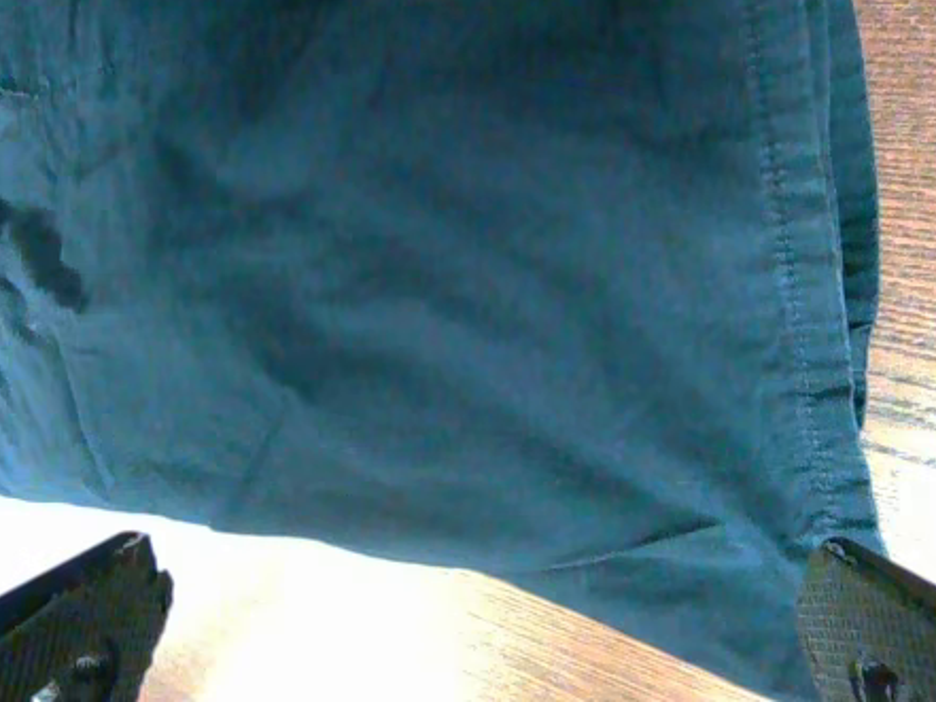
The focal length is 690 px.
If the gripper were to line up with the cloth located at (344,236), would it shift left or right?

Confirmed: left.

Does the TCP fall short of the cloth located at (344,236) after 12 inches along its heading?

nope

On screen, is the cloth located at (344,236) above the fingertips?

Yep.

